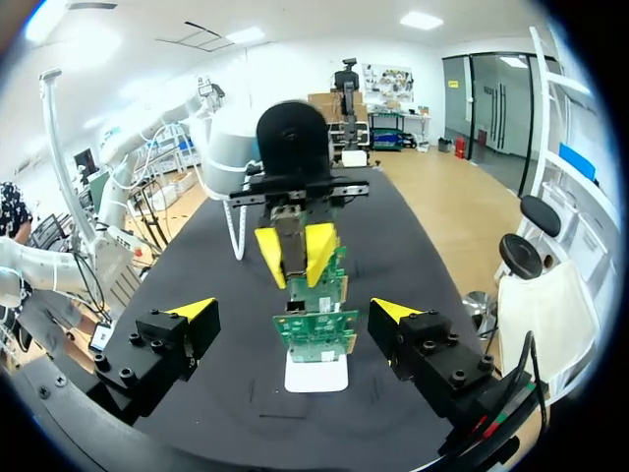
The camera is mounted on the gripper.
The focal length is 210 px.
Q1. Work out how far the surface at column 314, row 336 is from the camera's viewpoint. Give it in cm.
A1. roughly 16.7 centimetres

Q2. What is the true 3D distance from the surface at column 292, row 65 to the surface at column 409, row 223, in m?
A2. roughly 3.972 metres

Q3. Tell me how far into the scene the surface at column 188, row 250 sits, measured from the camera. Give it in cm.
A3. roughly 48.2 centimetres

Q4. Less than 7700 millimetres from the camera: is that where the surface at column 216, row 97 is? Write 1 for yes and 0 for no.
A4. 1

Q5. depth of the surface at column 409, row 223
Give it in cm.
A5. roughly 46.5 centimetres

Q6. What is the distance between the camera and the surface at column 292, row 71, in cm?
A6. roughly 304.6 centimetres

